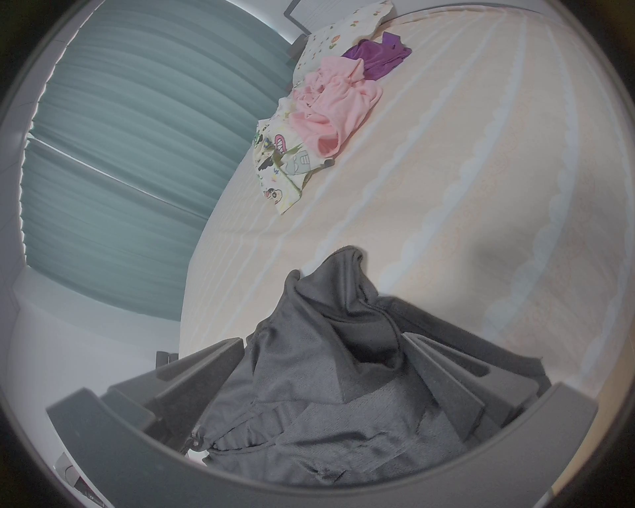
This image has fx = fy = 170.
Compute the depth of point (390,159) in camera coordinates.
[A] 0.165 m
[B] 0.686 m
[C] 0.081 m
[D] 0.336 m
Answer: A
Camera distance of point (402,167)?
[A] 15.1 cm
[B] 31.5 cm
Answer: A
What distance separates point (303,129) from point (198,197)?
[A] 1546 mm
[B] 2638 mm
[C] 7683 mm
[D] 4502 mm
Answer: A
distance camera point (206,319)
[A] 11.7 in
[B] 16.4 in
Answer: B
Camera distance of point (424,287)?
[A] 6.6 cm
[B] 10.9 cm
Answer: B
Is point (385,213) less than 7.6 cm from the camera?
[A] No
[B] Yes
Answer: A
